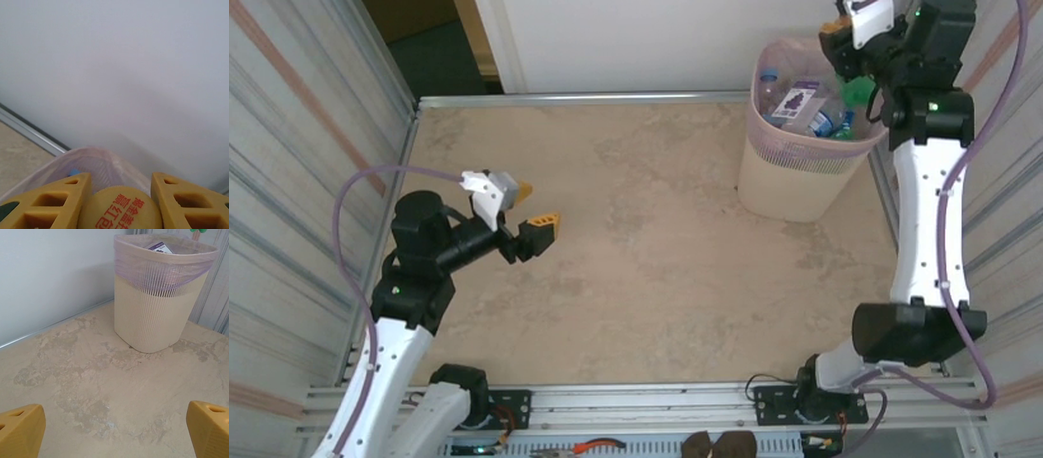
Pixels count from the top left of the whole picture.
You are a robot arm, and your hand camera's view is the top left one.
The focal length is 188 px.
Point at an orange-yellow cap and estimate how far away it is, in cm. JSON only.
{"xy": [120, 212], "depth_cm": 6.4}
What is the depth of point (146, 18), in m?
0.411
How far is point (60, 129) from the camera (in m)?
0.696
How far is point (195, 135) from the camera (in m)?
0.505
